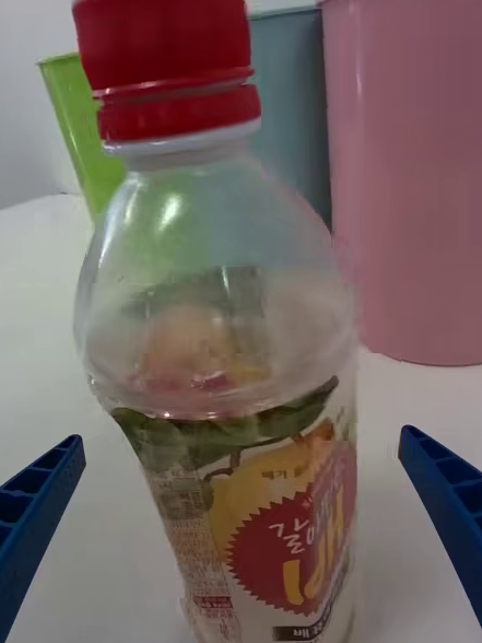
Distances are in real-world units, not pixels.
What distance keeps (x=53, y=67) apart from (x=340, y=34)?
0.297 meters

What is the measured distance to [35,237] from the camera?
703 millimetres

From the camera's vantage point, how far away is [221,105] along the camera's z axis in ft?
0.244

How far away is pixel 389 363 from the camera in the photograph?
0.311 metres

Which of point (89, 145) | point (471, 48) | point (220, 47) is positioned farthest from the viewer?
point (89, 145)

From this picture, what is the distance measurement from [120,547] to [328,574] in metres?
0.128

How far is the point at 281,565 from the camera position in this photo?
11.0 cm

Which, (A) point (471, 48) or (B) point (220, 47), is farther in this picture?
(A) point (471, 48)

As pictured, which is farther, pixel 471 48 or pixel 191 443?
pixel 471 48

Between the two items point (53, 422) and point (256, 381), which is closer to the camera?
point (256, 381)

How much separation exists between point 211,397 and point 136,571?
164 mm

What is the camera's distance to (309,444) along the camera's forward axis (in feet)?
0.304

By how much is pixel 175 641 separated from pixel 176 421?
145mm

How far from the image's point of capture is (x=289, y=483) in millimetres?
95

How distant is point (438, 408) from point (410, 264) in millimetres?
92

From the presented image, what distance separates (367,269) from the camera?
297 millimetres

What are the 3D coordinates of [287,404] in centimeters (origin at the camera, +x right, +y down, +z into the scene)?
(0.9, 1.6, 8.5)

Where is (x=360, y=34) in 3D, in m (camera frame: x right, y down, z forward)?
(0.063, -0.153, 0.227)

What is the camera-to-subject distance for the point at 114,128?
0.250ft

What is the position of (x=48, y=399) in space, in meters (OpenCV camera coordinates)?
(-0.147, 0.060, 0.326)

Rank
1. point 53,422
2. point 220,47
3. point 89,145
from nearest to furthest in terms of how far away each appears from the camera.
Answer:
point 220,47 < point 53,422 < point 89,145

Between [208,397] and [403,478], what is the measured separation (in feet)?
0.604

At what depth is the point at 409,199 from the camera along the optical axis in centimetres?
25.2
